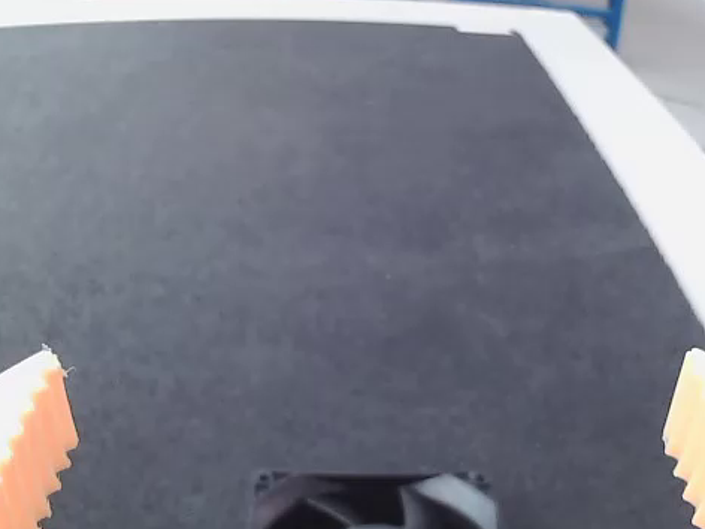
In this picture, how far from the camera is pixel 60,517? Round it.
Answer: 31 centimetres
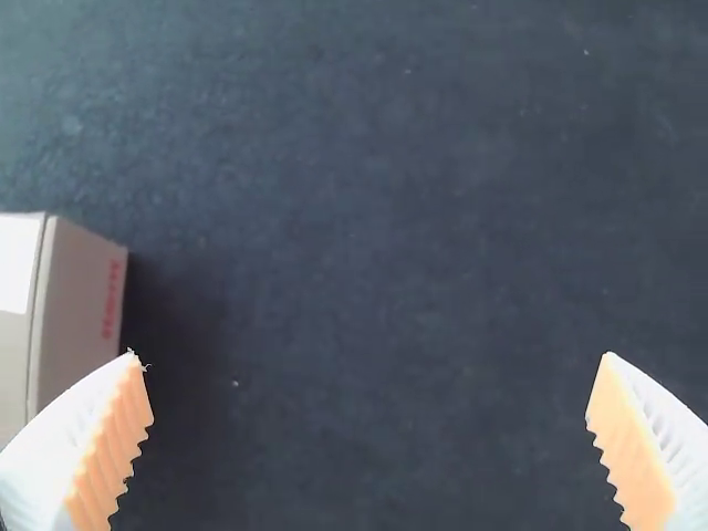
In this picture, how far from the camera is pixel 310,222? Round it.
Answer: 34 centimetres
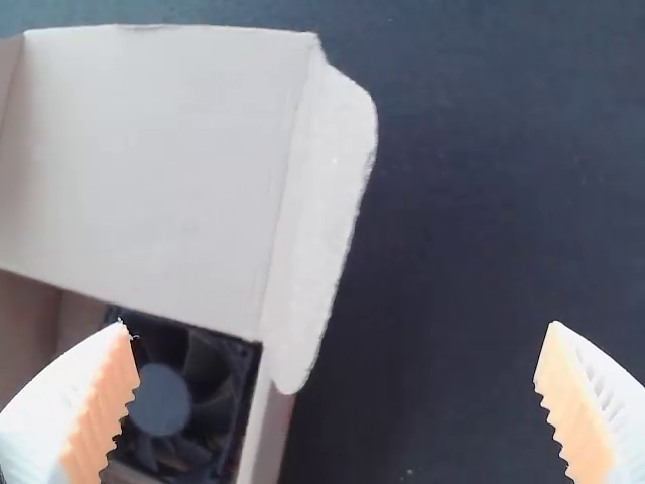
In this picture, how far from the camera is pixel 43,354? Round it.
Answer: 32 centimetres
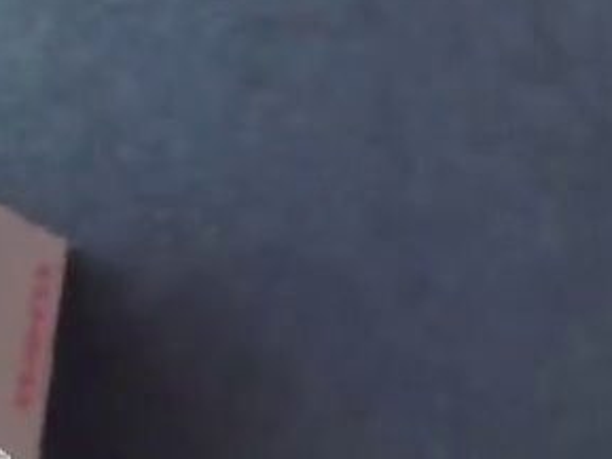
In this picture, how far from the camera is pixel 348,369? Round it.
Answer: 34 centimetres
